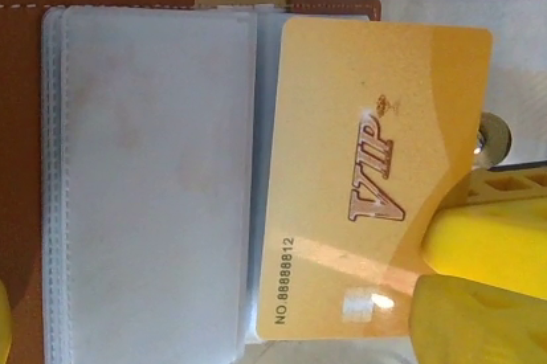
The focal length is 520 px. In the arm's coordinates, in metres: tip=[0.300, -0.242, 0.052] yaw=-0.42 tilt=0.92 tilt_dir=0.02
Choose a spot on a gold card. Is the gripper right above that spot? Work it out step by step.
Gold card: at (371, 188)
Where the gripper would land: (122, 271)
Offset right in the picture ≈ 0.059 m
Offset up in the picture ≈ 0.011 m
Picture right, in the arm's axes = (cos(yaw), sin(yaw)) = (cos(-0.42), sin(-0.42)) = (0.913, -0.408)
Picture up, in the arm's axes = (-sin(yaw), cos(yaw)) = (0.408, 0.913)
Move = offset right × picture right + offset up × picture up = 0.059 × (0.913, -0.408) + 0.011 × (0.408, 0.913) = (0.058, -0.014) m
Target = tip + move = (0.300, -0.242) + (0.058, -0.014) = (0.358, -0.256) m
Length of the move = √(0.058² + (-0.014)²) = 0.060 m
Lined up (within 0.02 m)? 0.060 ≥ 0.02, so no
